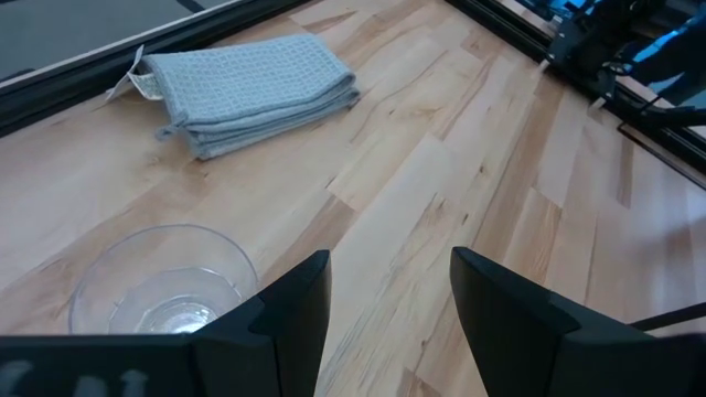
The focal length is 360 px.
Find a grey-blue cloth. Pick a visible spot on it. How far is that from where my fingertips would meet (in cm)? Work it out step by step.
Where the fingertips would meet: pixel (389, 264), depth ≈ 11.0 cm
Grey-blue cloth: pixel (246, 92), depth ≈ 32.1 cm
Ahead = object depth - fingertip depth = 32.1 - 11.0 = 21.1 cm
Right of the fingertips ≈ -10.9 cm
Down from the fingertips ≈ -11.8 cm
Total distance = √(ahead² + right² + down²) = √(21.1² + (-10.9)² + (-11.8)²) = 26.5 cm
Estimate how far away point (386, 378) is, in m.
0.24
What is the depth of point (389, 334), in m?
0.26
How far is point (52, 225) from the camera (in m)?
0.23
